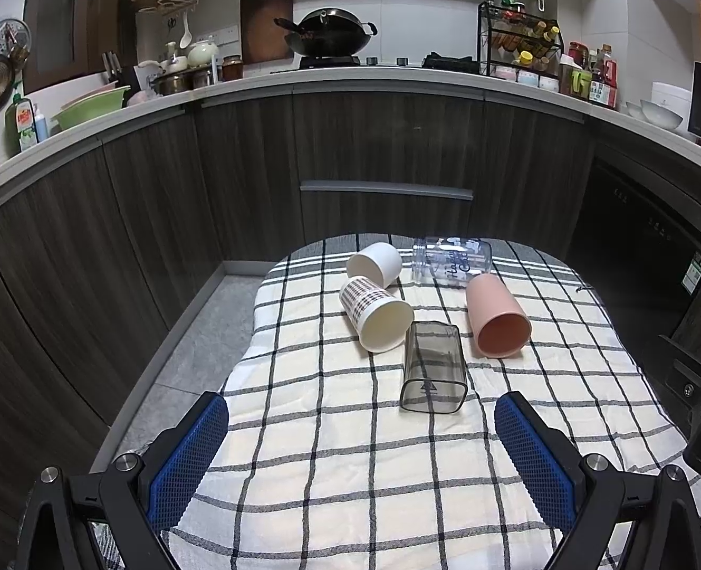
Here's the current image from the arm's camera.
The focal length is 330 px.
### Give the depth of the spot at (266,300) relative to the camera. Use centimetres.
About 49.2 centimetres.

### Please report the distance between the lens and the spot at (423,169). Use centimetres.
About 99.7 centimetres.

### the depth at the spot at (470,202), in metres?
About 1.031 metres.

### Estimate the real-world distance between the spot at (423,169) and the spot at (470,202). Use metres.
About 0.199 metres.

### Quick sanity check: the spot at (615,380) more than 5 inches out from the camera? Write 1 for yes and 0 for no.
1

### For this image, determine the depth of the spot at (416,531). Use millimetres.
About 218 millimetres.

